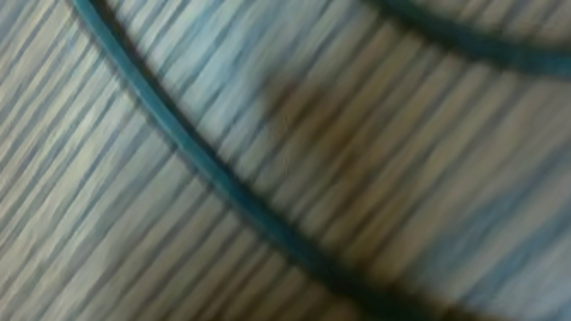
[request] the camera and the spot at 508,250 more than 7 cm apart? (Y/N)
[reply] Y
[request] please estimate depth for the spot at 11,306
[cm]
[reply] 10.2 cm
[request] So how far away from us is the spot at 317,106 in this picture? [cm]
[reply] 9.2 cm
